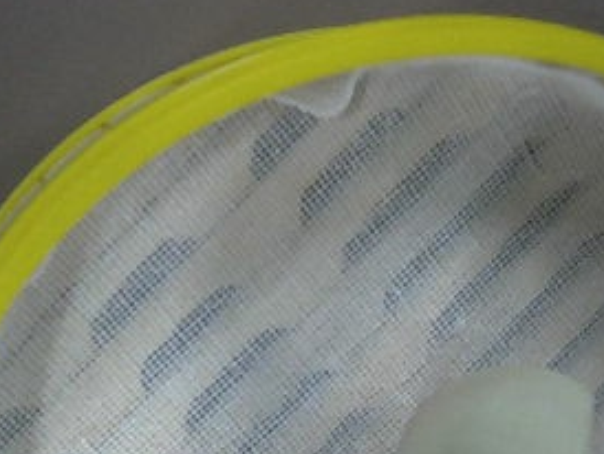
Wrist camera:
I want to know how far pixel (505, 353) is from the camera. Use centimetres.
The camera is separated from pixel (505, 353) by 24.0 cm.

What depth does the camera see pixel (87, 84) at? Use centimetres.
From where the picture was taken, pixel (87, 84) is about 23.5 cm away.

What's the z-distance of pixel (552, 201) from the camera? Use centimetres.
The camera is separated from pixel (552, 201) by 23.6 cm.

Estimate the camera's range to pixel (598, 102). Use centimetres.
Along the camera's viewing axis, pixel (598, 102) is 22.4 cm out.

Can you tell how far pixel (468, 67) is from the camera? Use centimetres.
Pixel (468, 67) appears at a camera distance of 21.6 cm.

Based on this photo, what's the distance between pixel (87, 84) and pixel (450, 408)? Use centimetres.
The direct distance between pixel (87, 84) and pixel (450, 408) works out to 11.2 cm.

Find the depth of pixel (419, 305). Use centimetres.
In this image, the depth of pixel (419, 305) is roughly 23.3 cm.

